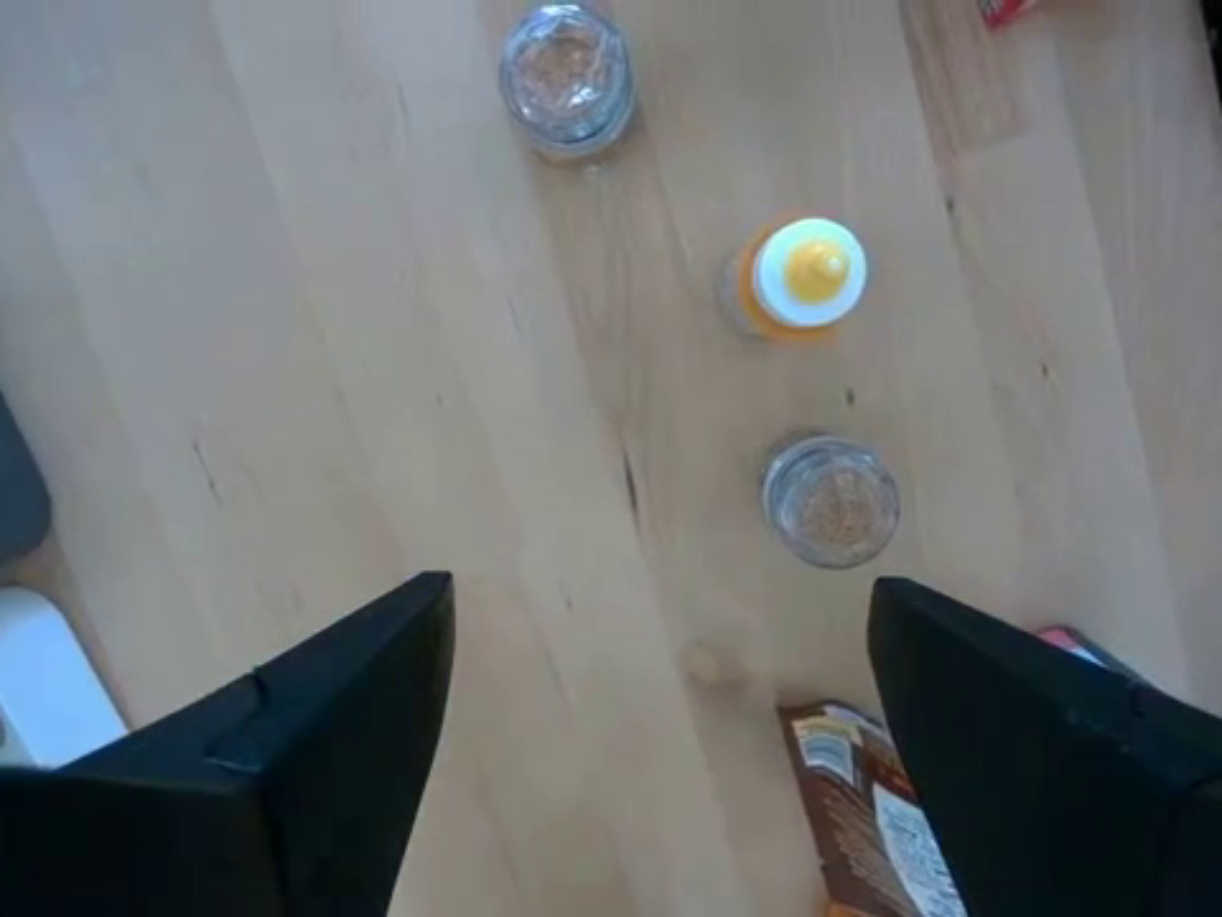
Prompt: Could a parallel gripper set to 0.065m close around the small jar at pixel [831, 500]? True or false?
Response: True.

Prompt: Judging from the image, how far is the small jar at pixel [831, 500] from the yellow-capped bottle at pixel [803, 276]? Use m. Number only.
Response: 0.079

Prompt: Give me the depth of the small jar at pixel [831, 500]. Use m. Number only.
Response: 0.255

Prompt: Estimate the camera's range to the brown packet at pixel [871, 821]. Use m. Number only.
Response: 0.263

